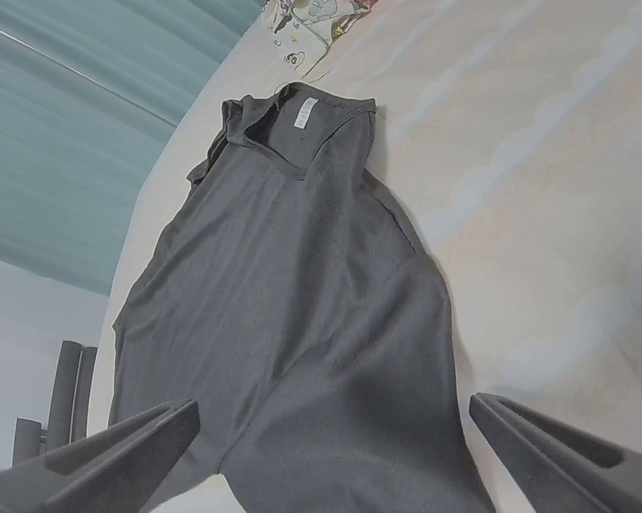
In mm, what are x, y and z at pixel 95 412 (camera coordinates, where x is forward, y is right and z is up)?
(587, -569, -392)

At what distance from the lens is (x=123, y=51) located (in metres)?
1.142

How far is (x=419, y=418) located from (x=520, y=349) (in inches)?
1.81

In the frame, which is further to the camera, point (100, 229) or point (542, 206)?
point (100, 229)

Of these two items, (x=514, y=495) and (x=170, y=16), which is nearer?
(x=514, y=495)

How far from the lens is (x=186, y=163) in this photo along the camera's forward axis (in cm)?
63.6

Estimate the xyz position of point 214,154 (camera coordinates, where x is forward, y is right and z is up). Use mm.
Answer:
(408, -155, 148)

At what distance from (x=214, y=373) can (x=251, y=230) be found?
0.415ft

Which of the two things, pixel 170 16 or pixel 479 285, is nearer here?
pixel 479 285

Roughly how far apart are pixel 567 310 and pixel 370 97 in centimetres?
19.8

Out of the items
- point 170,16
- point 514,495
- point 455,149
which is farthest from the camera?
point 170,16

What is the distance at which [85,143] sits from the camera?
1400 mm

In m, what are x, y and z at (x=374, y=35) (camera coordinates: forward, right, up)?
(0.249, 0.052, 0.218)

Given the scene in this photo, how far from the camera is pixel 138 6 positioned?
1.014 meters

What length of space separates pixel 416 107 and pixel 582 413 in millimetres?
182

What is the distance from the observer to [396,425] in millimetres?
105

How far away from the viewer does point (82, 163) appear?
58.05 inches

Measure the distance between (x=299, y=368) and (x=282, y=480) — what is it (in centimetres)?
6.1

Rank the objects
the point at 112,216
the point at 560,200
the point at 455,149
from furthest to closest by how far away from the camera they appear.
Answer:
1. the point at 112,216
2. the point at 455,149
3. the point at 560,200

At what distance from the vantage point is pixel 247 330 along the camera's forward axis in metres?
0.212

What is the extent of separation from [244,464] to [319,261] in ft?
0.434

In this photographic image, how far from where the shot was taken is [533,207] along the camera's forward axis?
0.343ft

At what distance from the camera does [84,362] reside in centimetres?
174.1
